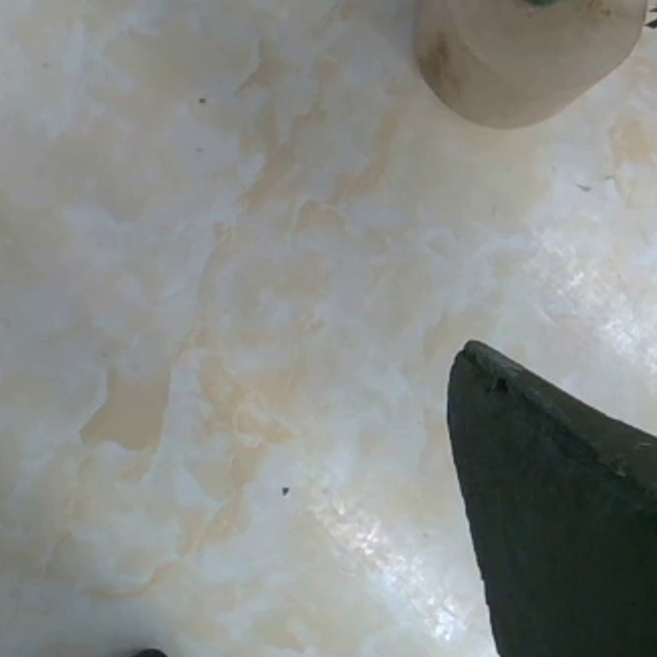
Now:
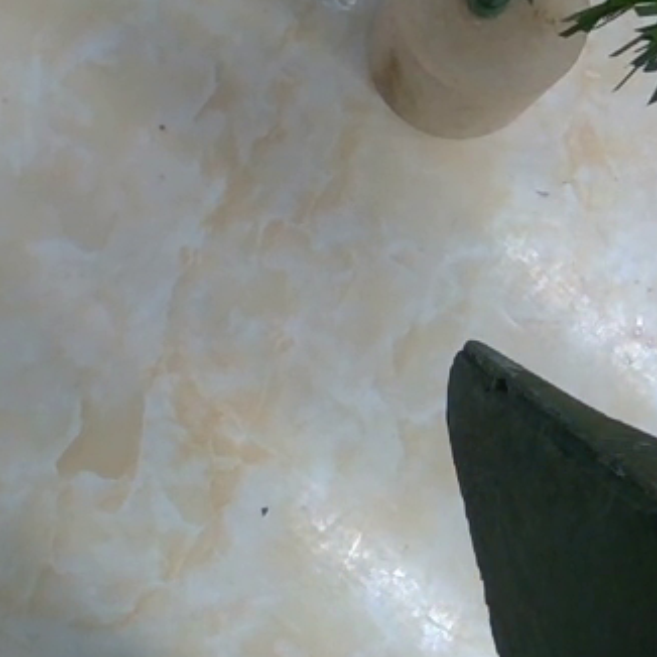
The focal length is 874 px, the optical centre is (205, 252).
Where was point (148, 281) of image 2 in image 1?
[180, 254]
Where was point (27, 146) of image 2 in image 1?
[65, 112]
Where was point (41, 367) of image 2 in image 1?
[69, 335]
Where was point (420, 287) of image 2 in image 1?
[454, 275]
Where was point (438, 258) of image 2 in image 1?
[474, 248]
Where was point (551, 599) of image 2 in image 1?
on the gripper
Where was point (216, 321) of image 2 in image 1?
[247, 298]
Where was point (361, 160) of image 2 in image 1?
[402, 144]
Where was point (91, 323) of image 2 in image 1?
[121, 294]
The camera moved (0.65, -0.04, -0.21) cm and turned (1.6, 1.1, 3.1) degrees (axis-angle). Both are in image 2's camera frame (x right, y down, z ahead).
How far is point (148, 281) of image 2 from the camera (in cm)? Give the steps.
Same point in image 1: (180, 254)
Lens distortion: small
Corrected for the turn = (180, 254) rotated by (-1.6, -1.1, -3.1) degrees = (164, 280)
Disparity in x = 164 - 148 = 16 px
Pixels from centre = 164 - 205 = -41 px
Depth = (focal length * move right - pixels from centre * move ahead) / disparity = (874 * 0.65 - (-41) * (-0.21)) / 16 = (568.1 - 8.61) / 16 = 559.49 / 16 = 35.0 cm
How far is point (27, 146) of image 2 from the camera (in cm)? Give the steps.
Same point in image 1: (65, 112)
Lens distortion: small
Corrected for the turn = (65, 112) rotated by (-1.6, -1.1, -3.1) degrees = (42, 145)
Disparity in x = 42 - 27 = 15 px
Pixels from centre = 42 - 205 = -163 px
Depth = (focal length * move right - pixels from centre * move ahead) / disparity = (874 * 0.65 - (-163) * (-0.21)) / 15 = (568.1 - 34.23) / 15 = 533.87 / 15 = 35.6 cm
